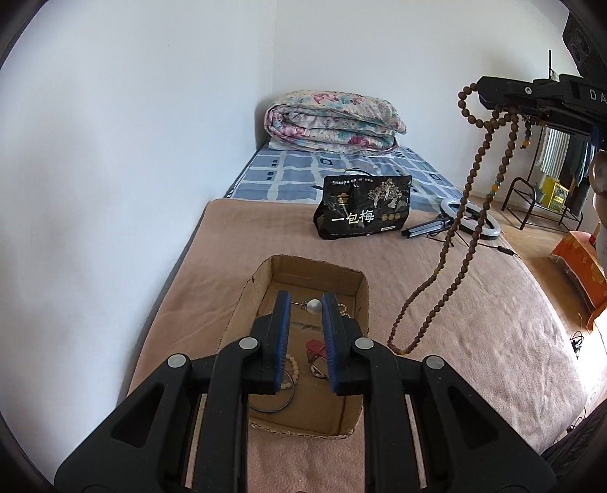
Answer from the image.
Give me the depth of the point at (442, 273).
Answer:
0.461 m.
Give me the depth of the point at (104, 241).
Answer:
0.229 m.
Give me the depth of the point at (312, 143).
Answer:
1.126 m.
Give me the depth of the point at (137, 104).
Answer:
0.243 m.
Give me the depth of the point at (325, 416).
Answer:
0.231 m.
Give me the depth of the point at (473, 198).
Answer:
1.707 m.
